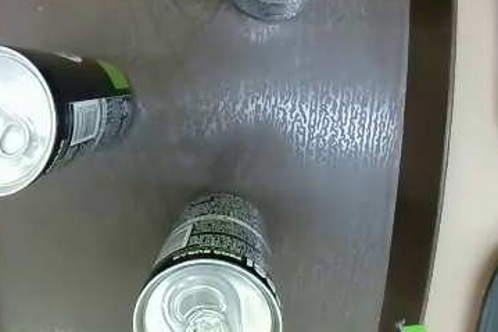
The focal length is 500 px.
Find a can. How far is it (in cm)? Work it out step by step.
Location: (208, 309)
Edge pixels: (135, 310), (272, 282)
Span in pixels = sqrt((272 - 135)**2 + (310 - 282)**2) = 140 px
Real span ~ 4.8 cm
Depth = focal length * real span / span in pixels = 500 * 4.8 / 140 = 17.1 cm
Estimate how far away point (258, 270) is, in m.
0.170
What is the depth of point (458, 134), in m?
0.273
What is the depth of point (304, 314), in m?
0.299
